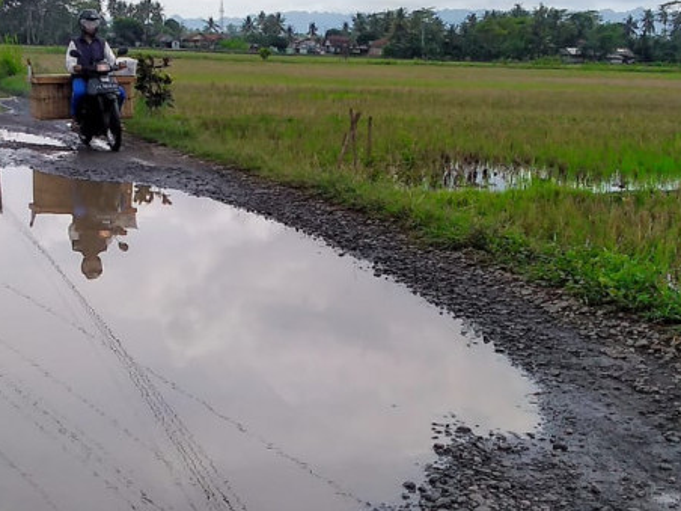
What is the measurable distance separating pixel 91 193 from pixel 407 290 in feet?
14.1

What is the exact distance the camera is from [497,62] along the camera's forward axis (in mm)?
70171

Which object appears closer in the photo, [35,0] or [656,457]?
[656,457]

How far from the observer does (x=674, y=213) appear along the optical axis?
29.2 ft

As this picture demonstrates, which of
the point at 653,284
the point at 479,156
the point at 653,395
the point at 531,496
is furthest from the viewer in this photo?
the point at 479,156

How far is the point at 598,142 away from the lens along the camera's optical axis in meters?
14.6

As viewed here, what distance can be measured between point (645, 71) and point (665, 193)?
5469cm

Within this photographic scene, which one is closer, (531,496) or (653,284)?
(531,496)

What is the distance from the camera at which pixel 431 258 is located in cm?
723

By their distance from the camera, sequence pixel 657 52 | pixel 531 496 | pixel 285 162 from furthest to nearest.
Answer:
pixel 657 52 → pixel 285 162 → pixel 531 496

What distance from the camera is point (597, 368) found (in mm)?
4926

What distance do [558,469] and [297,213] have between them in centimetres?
536

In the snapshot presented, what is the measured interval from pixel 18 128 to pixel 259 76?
2186 cm

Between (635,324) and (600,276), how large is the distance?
0.70 meters

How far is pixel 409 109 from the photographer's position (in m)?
19.8

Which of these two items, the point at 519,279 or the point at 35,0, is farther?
the point at 35,0

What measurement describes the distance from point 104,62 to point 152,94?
12.5 feet

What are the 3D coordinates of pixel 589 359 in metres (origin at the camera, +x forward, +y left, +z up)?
(5.06, -1.38, -0.58)

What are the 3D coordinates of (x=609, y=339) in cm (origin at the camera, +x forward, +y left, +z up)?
(536, -157, -50)

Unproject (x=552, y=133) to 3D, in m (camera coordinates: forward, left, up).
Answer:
(15.73, -3.63, 2.09)

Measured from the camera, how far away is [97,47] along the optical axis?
11668 mm

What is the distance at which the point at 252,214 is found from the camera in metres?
8.70

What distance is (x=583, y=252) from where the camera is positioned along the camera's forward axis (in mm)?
6955
